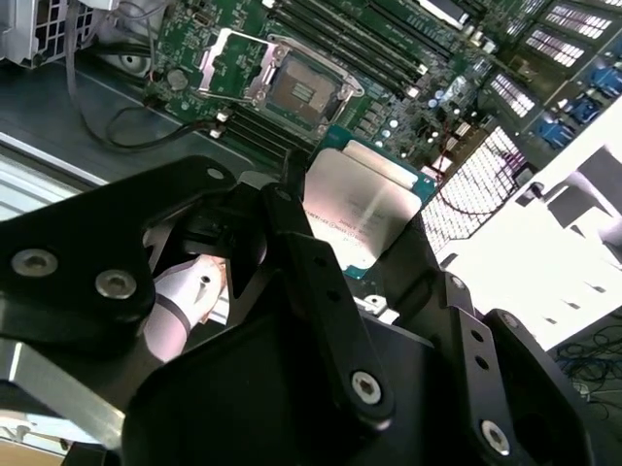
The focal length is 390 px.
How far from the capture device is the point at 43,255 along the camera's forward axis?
0.212 ft

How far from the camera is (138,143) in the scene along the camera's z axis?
34.4cm

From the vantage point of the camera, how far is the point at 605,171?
15.00 inches

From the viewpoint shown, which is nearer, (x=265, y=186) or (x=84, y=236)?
(x=84, y=236)

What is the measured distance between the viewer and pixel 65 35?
28.6 cm

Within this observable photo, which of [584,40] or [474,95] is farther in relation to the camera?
[474,95]

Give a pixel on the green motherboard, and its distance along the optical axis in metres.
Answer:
(408,108), 0.372 metres

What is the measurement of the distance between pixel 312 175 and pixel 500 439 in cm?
10.3

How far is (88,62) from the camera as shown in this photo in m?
0.38

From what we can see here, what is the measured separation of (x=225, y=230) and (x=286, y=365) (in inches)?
1.92

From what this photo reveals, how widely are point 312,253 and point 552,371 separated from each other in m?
0.07

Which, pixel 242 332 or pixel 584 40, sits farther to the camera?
pixel 584 40

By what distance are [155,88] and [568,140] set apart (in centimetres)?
36.1

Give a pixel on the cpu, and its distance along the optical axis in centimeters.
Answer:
(362, 208), 14.8 centimeters

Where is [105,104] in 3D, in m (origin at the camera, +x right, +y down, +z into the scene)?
(-0.193, -0.120, 0.359)

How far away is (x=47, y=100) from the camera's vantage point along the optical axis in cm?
32.1

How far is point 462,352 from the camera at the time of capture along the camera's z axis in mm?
87

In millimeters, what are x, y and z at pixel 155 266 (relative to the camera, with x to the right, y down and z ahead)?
(-38, 9, 94)

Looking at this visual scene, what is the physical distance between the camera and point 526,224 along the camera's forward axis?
46.8 cm
